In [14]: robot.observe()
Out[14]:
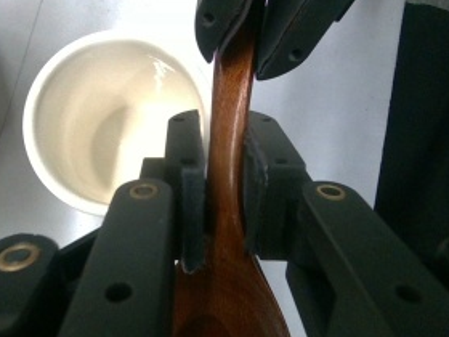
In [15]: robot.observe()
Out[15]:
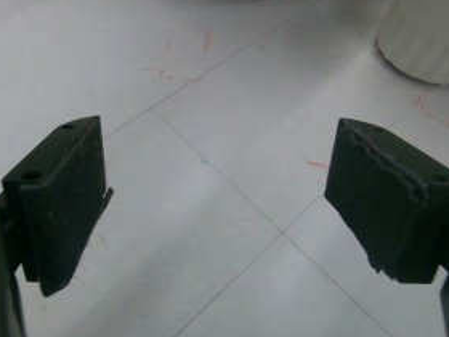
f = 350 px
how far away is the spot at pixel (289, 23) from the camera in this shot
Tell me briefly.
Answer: I'd say 22.9 cm.
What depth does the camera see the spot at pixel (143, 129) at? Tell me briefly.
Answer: Close to 17.7 cm.
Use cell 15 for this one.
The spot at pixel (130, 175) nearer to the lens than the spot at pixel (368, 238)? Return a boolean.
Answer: false
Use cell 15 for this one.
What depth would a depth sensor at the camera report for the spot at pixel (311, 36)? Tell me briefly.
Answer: Roughly 22.5 cm.
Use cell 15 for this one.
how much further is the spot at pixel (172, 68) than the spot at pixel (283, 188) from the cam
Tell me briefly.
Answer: 3.2 cm, approximately.
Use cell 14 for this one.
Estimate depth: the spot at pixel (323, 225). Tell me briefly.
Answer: It's about 7.0 cm away.
